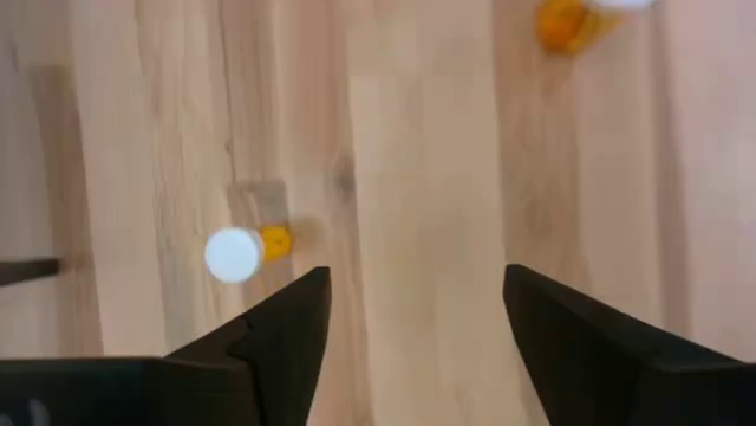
A person faces the camera. To push the bottle at pixel [573, 21] toward the white cap at pixel [234, 249], which way should they slide it, their left or right? right
Imagine arms parked at each side of the frame. Which arm, right or left, would need to stretch less to reach the bottle at pixel [573, 21]? right
Could the gripper sweep through the whole left half of the photo and hit the white cap at pixel [234, 249]? yes
